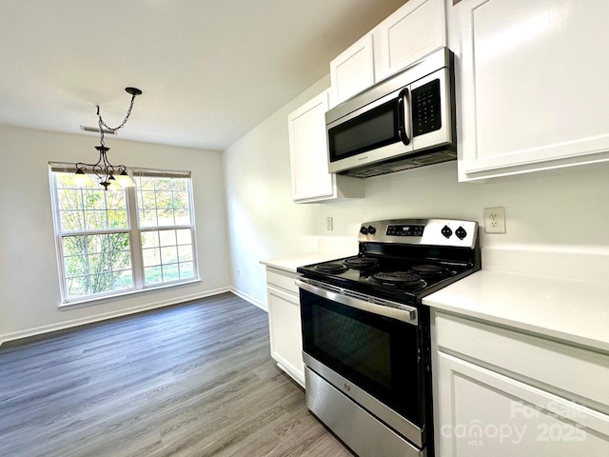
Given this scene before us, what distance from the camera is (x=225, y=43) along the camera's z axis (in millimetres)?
1742

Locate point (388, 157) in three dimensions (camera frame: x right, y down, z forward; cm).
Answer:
(43, -37, 132)

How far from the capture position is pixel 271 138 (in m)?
3.04

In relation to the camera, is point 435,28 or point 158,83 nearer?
point 435,28

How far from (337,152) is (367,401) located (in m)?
1.36

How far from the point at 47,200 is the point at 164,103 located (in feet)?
6.83

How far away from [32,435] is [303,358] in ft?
5.71

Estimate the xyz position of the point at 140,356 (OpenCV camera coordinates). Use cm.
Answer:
(-158, 123, 246)

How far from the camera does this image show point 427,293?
1009 millimetres

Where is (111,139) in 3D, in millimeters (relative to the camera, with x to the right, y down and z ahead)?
(-2637, -1218, 3490)

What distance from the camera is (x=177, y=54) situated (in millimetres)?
1842

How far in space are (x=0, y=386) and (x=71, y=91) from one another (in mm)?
2562

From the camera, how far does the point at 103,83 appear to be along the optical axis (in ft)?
7.02

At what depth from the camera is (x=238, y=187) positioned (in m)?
3.94

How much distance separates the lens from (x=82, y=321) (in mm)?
3359

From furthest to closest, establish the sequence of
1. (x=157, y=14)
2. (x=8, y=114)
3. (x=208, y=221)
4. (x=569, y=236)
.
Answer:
1. (x=208, y=221)
2. (x=8, y=114)
3. (x=157, y=14)
4. (x=569, y=236)

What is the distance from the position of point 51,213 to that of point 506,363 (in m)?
4.53

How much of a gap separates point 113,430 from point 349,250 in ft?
6.41

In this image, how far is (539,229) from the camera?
1.16 m

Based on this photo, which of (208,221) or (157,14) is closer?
(157,14)

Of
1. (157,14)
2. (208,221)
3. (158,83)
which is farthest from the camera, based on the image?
(208,221)

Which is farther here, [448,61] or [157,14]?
[157,14]

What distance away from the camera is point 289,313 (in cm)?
183
